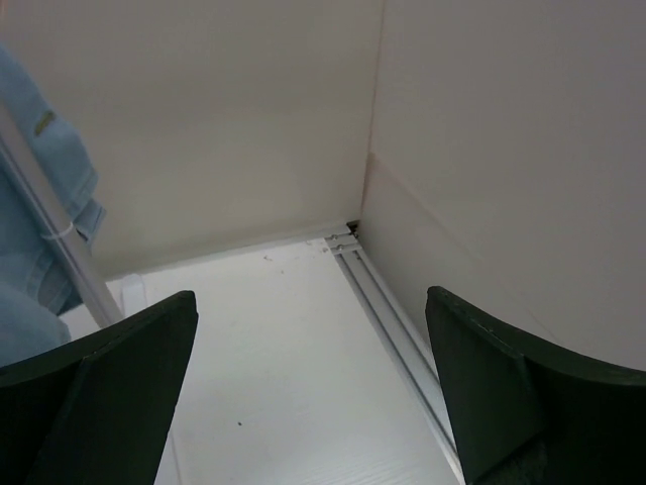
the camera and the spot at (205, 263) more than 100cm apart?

no

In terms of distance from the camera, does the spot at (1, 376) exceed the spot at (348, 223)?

no

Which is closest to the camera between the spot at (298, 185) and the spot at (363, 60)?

the spot at (363, 60)

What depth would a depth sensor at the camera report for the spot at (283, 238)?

71.3cm

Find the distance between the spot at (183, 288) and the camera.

61.3cm

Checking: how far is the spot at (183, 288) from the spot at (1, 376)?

56.3cm

